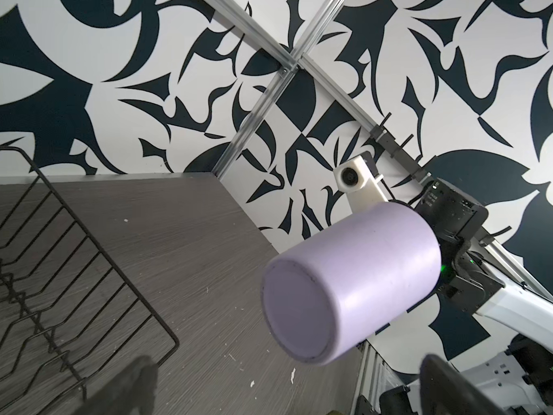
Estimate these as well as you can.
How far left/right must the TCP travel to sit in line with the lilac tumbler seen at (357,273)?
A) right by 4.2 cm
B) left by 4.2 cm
A
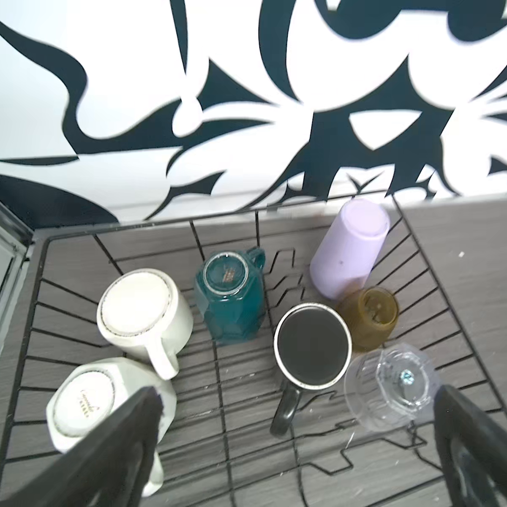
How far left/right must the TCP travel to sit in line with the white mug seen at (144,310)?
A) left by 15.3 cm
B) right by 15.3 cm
A
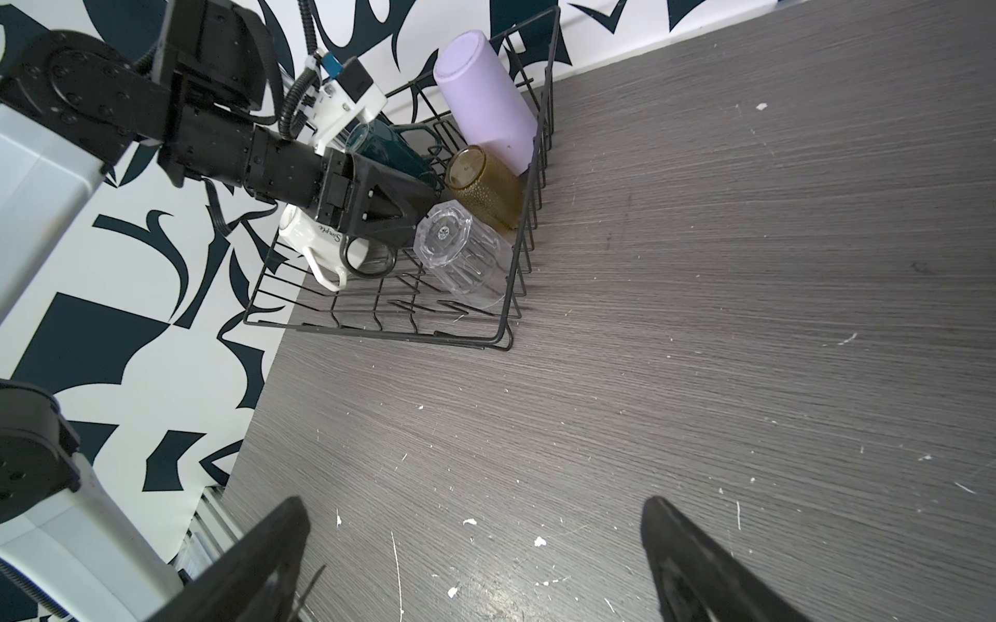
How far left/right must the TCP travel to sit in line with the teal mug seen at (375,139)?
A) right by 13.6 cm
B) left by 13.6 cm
B
